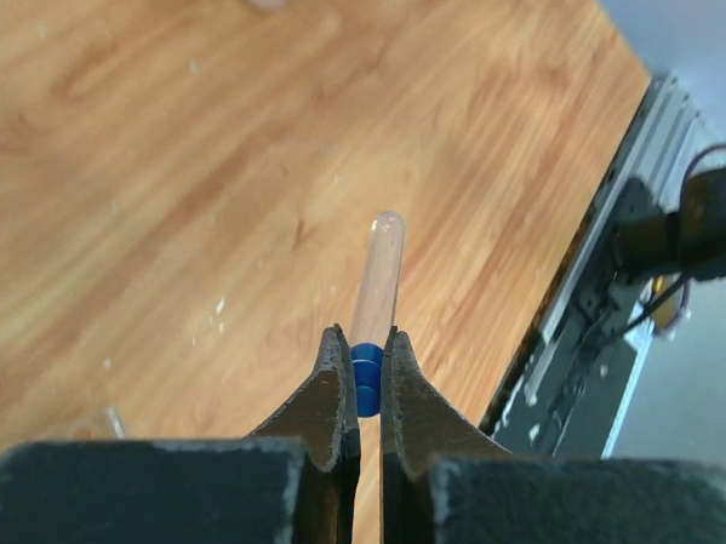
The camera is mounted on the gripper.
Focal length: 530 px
<question>Depth estimate for point 562,122, please. I need it in cm.</question>
<answer>Roughly 53.8 cm.</answer>
<question>Next, the distance between point 562,122 and point 576,206. I need it in cm.</question>
<answer>Roughly 9.0 cm.</answer>
<question>What's the distance from my viewpoint to point 576,206 in cm?</question>
<answer>Roughly 52.4 cm.</answer>
<question>Which is further off, point 124,164 or point 461,34?</question>
<answer>Point 461,34.</answer>
<question>Taking depth into account, what's the distance between point 461,34 and point 124,164 in cm?</question>
<answer>Roughly 33.0 cm.</answer>
<question>What is the depth value of point 161,319 in cm?</question>
<answer>Roughly 30.7 cm.</answer>
<question>Report the depth value at point 15,75. I need it in cm.</question>
<answer>Roughly 29.3 cm.</answer>
